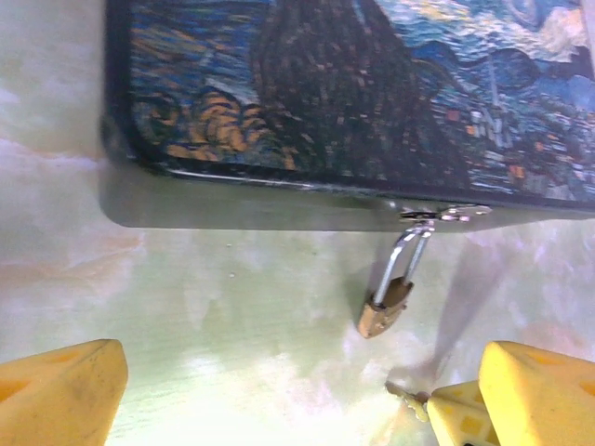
After the wrist spins the camera 360 degrees about its viewing axis, where does the small metal hasp at (x=447, y=214) appear, right or left?
Answer:
right
If the small metal hasp at (x=447, y=214) were dragged vertically to the bottom of the photo, would the bottom-left quarter contain it?
Answer:
no
